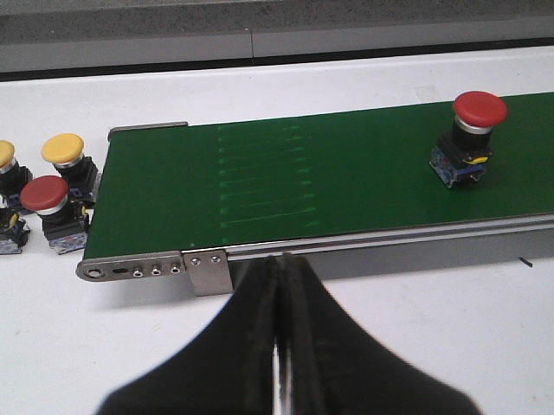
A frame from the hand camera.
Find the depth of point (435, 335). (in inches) ~14.0 in
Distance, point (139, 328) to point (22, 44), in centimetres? ~43.1 cm
